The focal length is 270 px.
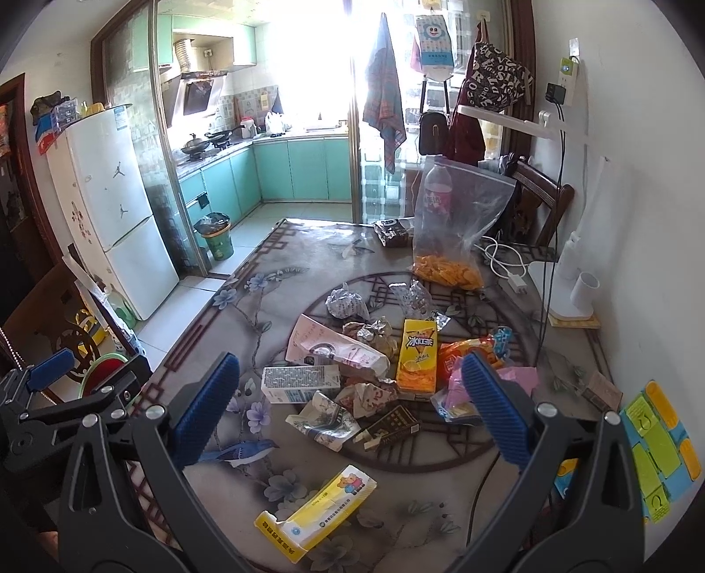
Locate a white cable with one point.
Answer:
[502, 265]

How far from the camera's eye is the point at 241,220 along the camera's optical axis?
267.0cm

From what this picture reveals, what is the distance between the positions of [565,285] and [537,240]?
9.96 inches

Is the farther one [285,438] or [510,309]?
[510,309]

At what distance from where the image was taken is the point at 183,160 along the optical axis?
209.3 cm

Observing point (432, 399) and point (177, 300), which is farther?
point (177, 300)

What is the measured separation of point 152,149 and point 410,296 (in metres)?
1.917

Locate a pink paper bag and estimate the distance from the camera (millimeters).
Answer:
(335, 346), 379 millimeters

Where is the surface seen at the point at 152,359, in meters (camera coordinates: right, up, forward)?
(-1.217, -0.510, 1.269)

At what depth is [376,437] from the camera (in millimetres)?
323

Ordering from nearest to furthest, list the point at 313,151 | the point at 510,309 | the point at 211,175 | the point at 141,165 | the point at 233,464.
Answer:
the point at 233,464
the point at 510,309
the point at 141,165
the point at 211,175
the point at 313,151

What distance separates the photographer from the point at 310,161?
2.611 meters

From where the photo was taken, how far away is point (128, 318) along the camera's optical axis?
4.710 feet

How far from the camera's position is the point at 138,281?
143.8 cm

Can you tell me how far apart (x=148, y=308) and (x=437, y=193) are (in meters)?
1.966

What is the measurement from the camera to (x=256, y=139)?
102.40 inches

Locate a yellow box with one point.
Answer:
(314, 513)

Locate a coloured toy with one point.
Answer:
(656, 445)

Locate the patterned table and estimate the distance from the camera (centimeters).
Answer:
(272, 281), 61.3 centimeters

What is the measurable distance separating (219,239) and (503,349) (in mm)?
2123

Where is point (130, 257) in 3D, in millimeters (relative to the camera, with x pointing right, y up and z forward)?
(-1463, 125, 1348)

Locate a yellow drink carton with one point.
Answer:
[415, 355]

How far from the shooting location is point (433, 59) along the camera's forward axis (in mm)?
721
